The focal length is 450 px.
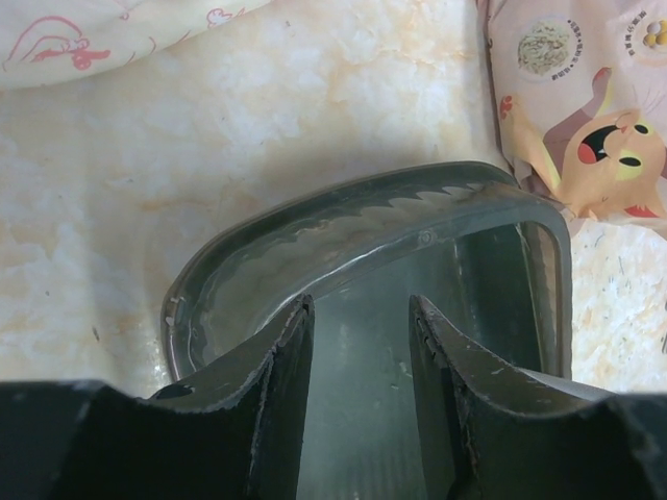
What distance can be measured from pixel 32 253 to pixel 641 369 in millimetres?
630

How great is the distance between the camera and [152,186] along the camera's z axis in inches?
10.86

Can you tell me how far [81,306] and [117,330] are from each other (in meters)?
0.024

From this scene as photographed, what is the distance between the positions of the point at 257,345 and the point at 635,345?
0.575m

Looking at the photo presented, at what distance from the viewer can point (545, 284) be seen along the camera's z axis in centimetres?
30.4

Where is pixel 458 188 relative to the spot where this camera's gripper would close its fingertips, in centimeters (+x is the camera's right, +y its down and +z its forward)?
(6.4, -5.6, 11.1)

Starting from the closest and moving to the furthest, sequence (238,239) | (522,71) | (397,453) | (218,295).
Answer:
(218,295) → (238,239) → (522,71) → (397,453)

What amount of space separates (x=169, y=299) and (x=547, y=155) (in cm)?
28.7

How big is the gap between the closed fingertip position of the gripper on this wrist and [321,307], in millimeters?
180

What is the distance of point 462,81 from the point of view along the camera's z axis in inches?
14.46

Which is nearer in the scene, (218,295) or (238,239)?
(218,295)

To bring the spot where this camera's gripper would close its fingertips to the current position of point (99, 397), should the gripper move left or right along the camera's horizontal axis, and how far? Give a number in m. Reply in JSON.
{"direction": "left", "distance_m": 0.027}

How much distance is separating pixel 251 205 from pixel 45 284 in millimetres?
125

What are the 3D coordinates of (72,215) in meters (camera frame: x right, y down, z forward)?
(-0.146, -0.020, 0.260)

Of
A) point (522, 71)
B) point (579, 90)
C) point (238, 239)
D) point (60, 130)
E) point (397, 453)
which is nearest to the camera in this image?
point (238, 239)

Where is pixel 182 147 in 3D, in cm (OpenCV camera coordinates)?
(-9.2, -6.3, 28.1)

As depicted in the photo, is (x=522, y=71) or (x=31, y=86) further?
(x=522, y=71)

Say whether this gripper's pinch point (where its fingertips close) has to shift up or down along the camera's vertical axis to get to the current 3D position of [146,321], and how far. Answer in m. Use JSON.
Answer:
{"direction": "down", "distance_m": 0.025}

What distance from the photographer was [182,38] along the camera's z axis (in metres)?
0.258

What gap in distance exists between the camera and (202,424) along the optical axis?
0.152 feet

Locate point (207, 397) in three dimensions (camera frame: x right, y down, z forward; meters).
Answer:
(-0.019, 0.023, 0.071)

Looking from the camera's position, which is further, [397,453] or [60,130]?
[397,453]

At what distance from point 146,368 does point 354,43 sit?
10.27 inches

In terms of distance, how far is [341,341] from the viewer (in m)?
0.337

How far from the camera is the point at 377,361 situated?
1.158 feet

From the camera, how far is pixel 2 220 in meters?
0.247

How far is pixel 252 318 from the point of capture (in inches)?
7.72
